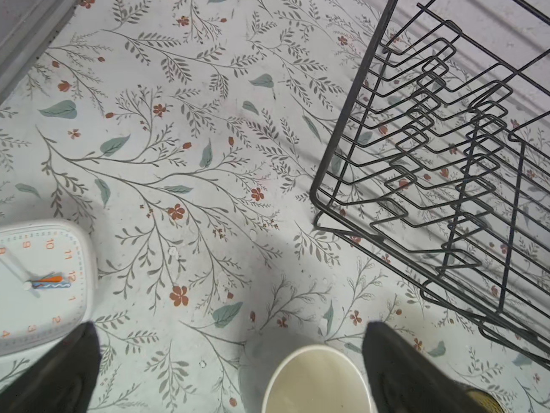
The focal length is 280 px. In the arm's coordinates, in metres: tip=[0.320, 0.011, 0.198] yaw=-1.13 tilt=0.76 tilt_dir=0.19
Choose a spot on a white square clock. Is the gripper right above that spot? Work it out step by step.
White square clock: at (22, 288)
Going straight down, the gripper lands at: (193, 285)
Gap right in the image ≈ -0.128 m
Gap up in the image ≈ 0.004 m
Image right, in the arm's axes = (cos(yaw), sin(yaw)) = (cos(-1.13), sin(-1.13)) = (0.427, -0.904)
Image up, in the arm's axes = (-sin(yaw), cos(yaw)) = (0.904, 0.427)
Move = gap right × image right + gap up × image up = -0.128 × (0.427, -0.904) + 0.004 × (0.904, 0.427) = (-0.051, 0.117) m
Goal = tip + move = (0.320, 0.011) + (-0.051, 0.117) = (0.269, 0.128) m
Distance to move = √((-0.051)² + 0.117²) = 0.128 m
Lined up (within 0.02 m)? 0.128 ≥ 0.02, so no
